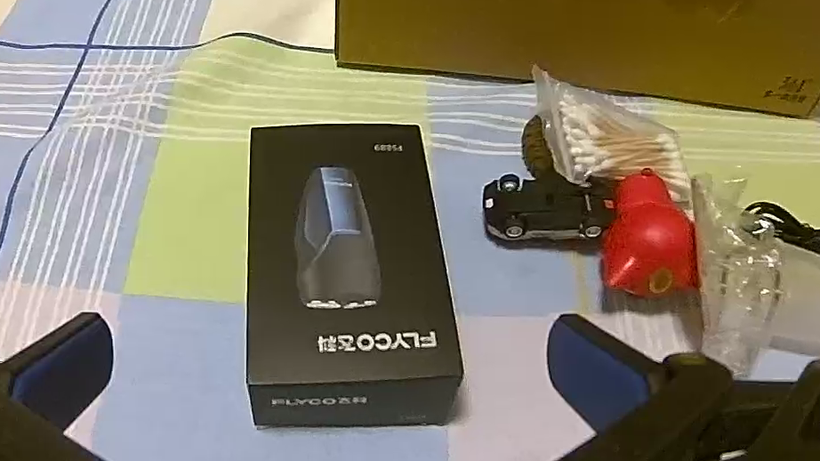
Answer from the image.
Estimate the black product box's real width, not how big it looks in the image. ~0.078 m
